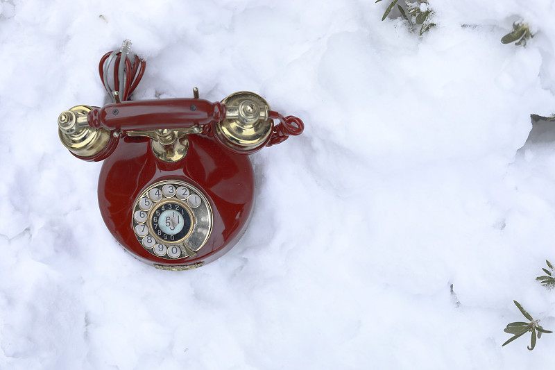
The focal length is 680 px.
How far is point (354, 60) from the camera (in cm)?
72.3
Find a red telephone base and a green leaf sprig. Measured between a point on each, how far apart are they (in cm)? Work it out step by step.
Red telephone base: at (191, 169), depth: about 68.1 cm
Green leaf sprig: at (525, 328), depth: about 70.2 cm
Offset in the image plane: about 37.8 cm
Depth offset = 70.2 - 68.1 = 2.1 cm
Distance = sqrt(offset in the image plane^2 + depth offset^2) = sqrt(37.8^2 + 2.1^2) = 37.9 cm
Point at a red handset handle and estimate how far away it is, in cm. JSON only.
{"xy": [157, 114], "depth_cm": 55.9}
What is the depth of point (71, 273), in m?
0.786
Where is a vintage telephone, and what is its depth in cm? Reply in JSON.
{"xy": [172, 165], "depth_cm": 67.8}
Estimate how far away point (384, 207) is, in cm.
75.5
